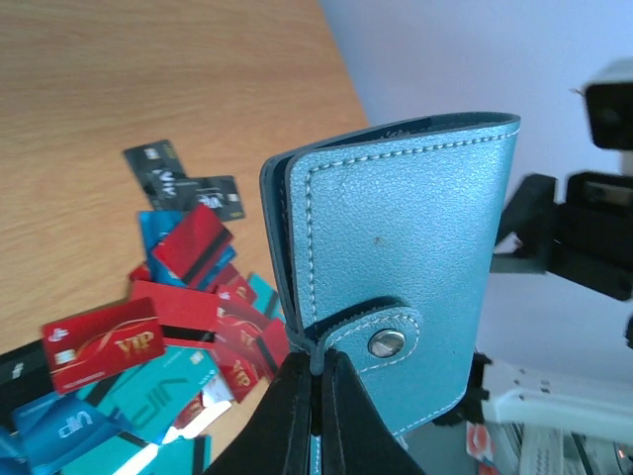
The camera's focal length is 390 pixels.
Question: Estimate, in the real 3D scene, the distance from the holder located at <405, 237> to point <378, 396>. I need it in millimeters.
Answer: 51 millimeters

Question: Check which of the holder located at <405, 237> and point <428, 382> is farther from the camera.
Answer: point <428, 382>

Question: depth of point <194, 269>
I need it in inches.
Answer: 15.4 inches

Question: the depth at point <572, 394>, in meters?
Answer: 0.429 meters

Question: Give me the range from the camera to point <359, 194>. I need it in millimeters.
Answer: 87 millimeters

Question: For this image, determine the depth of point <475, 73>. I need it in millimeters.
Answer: 639 millimeters

